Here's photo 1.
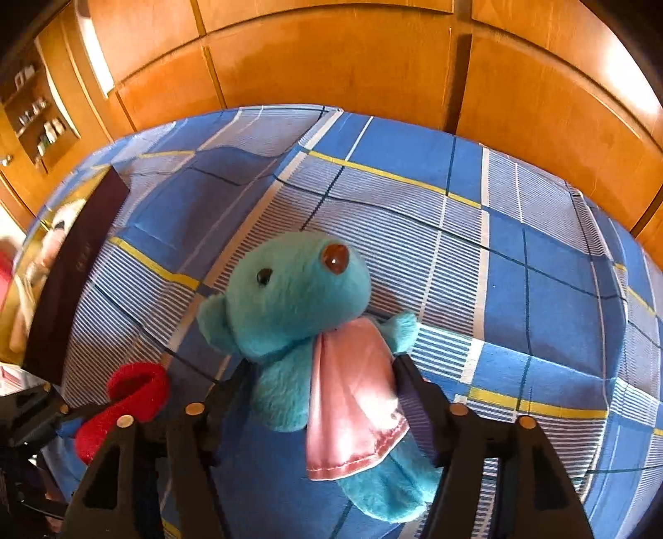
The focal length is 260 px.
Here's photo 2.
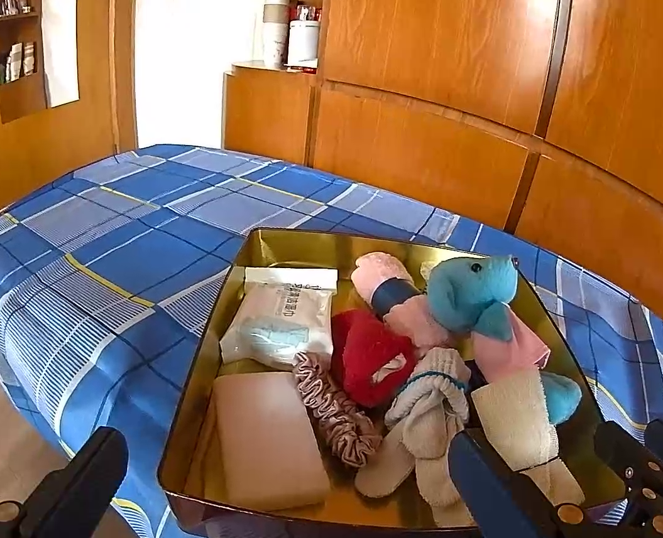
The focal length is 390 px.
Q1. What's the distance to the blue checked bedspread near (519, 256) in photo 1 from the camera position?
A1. 15.9 centimetres

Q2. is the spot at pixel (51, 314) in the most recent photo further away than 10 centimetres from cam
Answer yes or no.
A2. yes

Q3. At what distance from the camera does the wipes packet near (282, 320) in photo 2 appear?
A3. 29.0 centimetres

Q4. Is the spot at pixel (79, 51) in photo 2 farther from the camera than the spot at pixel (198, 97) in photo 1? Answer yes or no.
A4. yes

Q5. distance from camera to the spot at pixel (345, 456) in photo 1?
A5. 8.1 centimetres

